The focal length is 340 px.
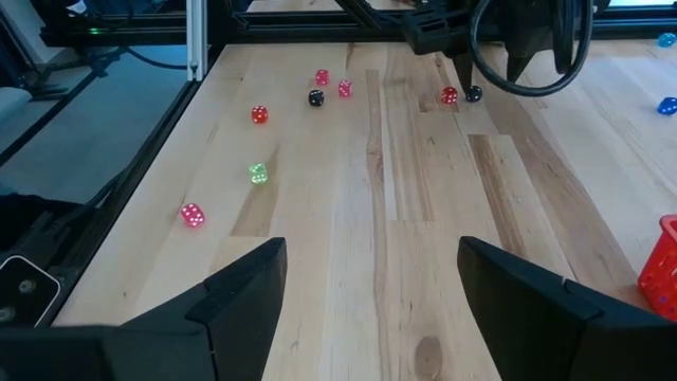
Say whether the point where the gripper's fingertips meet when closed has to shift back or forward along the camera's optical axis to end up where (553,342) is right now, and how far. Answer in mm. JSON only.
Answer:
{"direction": "back", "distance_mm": 44}

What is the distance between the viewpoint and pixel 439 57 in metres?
0.466

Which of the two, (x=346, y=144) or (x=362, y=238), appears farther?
(x=346, y=144)

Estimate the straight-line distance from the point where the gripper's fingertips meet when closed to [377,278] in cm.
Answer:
14.2

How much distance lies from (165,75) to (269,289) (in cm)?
47.0

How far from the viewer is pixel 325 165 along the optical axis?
0.325 meters

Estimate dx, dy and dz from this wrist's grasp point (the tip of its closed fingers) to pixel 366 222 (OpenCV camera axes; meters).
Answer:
(0.007, 0.008, 0.169)

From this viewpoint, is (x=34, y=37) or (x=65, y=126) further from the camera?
(x=34, y=37)

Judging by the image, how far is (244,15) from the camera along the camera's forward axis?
52.0cm

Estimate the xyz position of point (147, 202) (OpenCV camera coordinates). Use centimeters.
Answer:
(-17.4, 1.1, 29.9)

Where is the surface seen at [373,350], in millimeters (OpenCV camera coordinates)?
(18, 99, 209)

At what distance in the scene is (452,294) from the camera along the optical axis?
0.763 feet

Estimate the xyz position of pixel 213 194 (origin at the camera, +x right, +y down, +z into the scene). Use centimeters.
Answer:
(-11.8, 0.4, 30.4)

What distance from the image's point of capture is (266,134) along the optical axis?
1.183ft

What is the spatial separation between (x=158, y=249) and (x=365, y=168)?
18.6 centimetres

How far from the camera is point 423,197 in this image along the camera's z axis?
0.965 feet

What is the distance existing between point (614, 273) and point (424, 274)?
13.4cm

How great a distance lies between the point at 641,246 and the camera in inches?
10.02

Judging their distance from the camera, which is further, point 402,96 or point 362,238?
point 402,96

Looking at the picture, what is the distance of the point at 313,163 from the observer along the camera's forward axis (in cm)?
32.8

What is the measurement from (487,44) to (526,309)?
502mm

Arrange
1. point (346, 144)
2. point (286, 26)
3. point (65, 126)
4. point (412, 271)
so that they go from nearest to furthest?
point (412, 271), point (346, 144), point (286, 26), point (65, 126)

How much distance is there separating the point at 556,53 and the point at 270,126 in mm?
269

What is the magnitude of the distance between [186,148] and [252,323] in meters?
0.315

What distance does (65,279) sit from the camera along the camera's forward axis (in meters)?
0.239

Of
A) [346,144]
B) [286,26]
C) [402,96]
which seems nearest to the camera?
[346,144]

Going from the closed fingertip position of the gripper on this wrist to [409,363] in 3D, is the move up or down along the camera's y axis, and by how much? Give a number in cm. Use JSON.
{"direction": "down", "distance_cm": 8.5}
